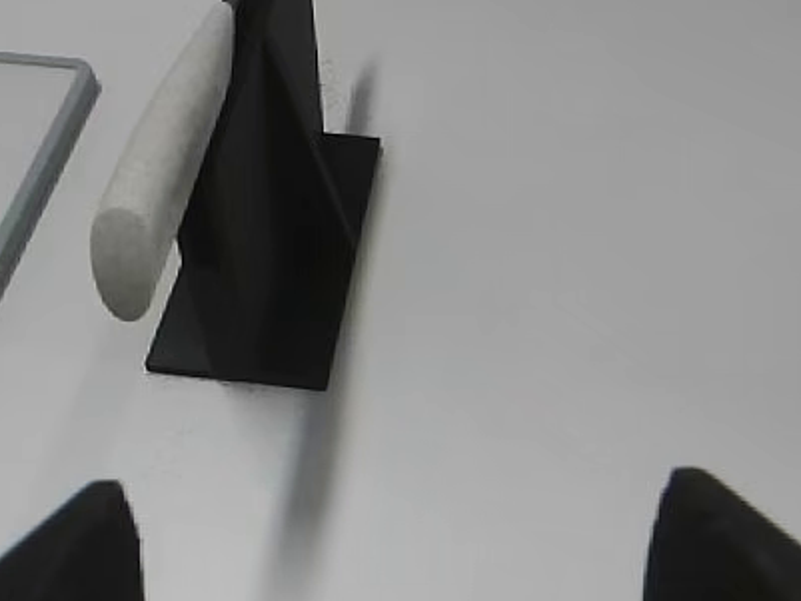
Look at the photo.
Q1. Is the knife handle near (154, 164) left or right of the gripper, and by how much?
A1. 6.6cm left

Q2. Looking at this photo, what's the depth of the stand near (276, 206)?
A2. about 40.8cm

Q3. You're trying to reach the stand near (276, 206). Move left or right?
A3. left

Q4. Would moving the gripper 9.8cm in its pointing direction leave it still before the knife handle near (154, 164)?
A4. yep

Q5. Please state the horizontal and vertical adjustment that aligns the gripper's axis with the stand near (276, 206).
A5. 4.6cm left, then 4.2cm down

